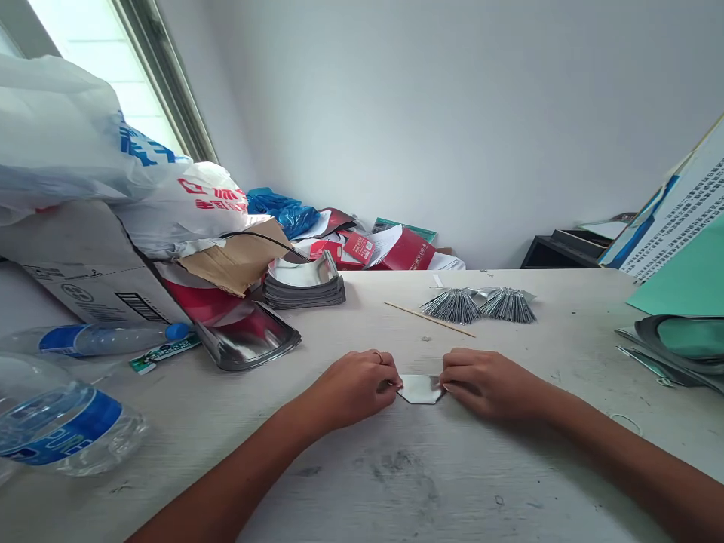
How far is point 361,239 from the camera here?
102.8cm

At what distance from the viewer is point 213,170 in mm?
478

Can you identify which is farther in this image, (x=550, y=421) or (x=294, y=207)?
(x=294, y=207)

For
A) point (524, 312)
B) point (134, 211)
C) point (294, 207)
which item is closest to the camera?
point (134, 211)

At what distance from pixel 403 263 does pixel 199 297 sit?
28.81 inches

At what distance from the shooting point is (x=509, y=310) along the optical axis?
43.3cm

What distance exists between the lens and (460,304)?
1.455 feet

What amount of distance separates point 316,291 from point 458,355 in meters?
0.29

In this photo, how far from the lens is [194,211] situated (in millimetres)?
390

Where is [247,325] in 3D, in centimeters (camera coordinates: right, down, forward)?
(-19.0, 12.0, 41.7)

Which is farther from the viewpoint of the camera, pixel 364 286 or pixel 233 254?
pixel 364 286

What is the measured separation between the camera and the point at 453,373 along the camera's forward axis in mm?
280

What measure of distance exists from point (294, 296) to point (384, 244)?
0.67 metres

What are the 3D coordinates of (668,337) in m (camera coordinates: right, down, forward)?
(0.476, 0.136, 0.335)

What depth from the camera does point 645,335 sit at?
14.14 inches

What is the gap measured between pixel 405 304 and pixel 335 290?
14.7 centimetres

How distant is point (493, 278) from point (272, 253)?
542 mm

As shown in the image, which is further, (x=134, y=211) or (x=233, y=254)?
(x=233, y=254)

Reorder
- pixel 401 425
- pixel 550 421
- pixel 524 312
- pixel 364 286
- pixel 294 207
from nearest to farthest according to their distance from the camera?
pixel 550 421, pixel 401 425, pixel 524 312, pixel 364 286, pixel 294 207

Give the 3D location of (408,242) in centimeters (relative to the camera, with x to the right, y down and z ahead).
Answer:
(20.9, -17.0, 103.3)

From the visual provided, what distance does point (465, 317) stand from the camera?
0.43 meters

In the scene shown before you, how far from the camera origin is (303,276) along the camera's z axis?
446 millimetres

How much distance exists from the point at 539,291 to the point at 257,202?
0.99 m
